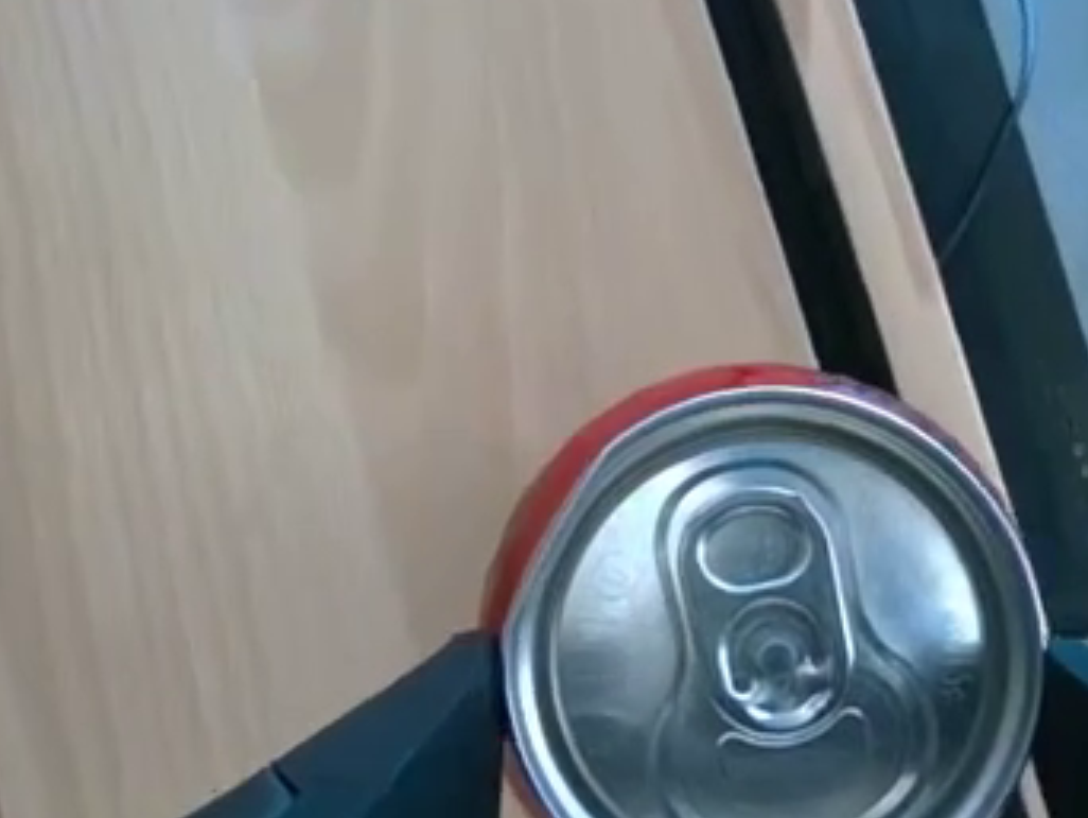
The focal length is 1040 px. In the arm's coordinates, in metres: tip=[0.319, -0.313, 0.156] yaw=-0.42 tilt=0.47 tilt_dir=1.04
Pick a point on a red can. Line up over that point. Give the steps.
Red can: at (768, 676)
Where the gripper would land: (793, 678)
Offset right in the image: about -0.004 m
Offset up in the image: about 0.001 m
Image right, in the arm's axes = (cos(yaw), sin(yaw)) = (cos(-0.42), sin(-0.42)) = (0.913, -0.408)
Image up, in the arm's axes = (-sin(yaw), cos(yaw)) = (0.408, 0.913)
Move = offset right * image right + offset up * image up = -0.004 * (0.913, -0.408) + 0.001 * (0.408, 0.913) = (-0.003, 0.003) m
Target = tip + move = (0.319, -0.313) + (-0.003, 0.003) = (0.316, -0.310) m
Length of the move = sqrt((-0.003)^2 + 0.003^2) = 0.004 m
Lined up before moving (within 0.02 m)? 0.004 < 0.02, so yes
